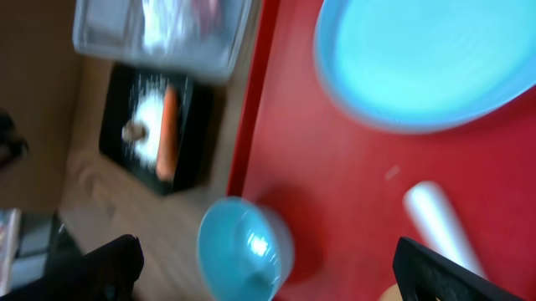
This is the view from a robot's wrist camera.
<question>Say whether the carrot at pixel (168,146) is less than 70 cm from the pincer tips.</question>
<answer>yep</answer>
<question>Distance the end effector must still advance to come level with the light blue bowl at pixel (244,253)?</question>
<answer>18.2 cm</answer>
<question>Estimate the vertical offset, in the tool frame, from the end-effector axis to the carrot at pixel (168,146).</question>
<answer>9.4 cm down</answer>
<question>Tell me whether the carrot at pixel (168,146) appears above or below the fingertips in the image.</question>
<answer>above</answer>
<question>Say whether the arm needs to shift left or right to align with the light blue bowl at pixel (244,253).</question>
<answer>left</answer>
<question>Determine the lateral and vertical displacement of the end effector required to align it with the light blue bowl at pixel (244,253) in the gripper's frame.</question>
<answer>2.6 cm left and 18.7 cm down</answer>
